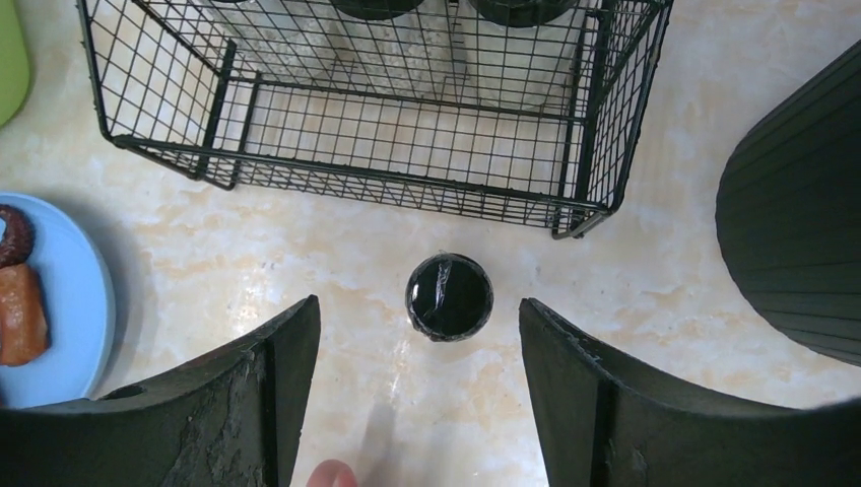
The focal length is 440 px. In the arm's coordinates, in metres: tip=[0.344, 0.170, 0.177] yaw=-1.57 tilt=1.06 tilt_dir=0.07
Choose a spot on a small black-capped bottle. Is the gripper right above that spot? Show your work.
Small black-capped bottle: at (450, 296)
Going straight down, the gripper lands at: (435, 312)
Gap right in the image ~ 0.007 m
Gap up in the image ~ 0.007 m
Image right, in the arm's axes = (cos(yaw), sin(yaw)) = (cos(-1.57), sin(-1.57)) = (0.001, -1.000)
Image up, in the arm's axes = (-sin(yaw), cos(yaw)) = (1.000, 0.001)
Move = gap right * image right + gap up * image up = 0.007 * (0.001, -1.000) + 0.007 * (1.000, 0.001) = (0.007, -0.007) m
Target = tip + move = (0.344, 0.170) + (0.007, -0.007) = (0.351, 0.163) m
Distance to move = sqrt(0.007**2 + (-0.007)**2) = 0.010 m
Lined up (within 0.02 m)? 0.010 < 0.02, so yes
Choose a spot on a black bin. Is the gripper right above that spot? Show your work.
Black bin: at (802, 233)
Going straight down, the gripper lands at: (435, 312)
Gap right in the image ~ 0.176 m
Gap up in the image ~ 0.038 m
Image right, in the arm's axes = (cos(yaw), sin(yaw)) = (cos(-1.57), sin(-1.57)) = (0.001, -1.000)
Image up, in the arm's axes = (-sin(yaw), cos(yaw)) = (1.000, 0.001)
Move = gap right * image right + gap up * image up = 0.176 * (0.001, -1.000) + 0.038 * (1.000, 0.001) = (0.038, -0.176) m
Target = tip + move = (0.344, 0.170) + (0.038, -0.176) = (0.382, -0.006) m
Distance to move = sqrt(0.038**2 + (-0.176)**2) = 0.180 m
Lined up (within 0.02 m)? 0.180 >= 0.02, so no
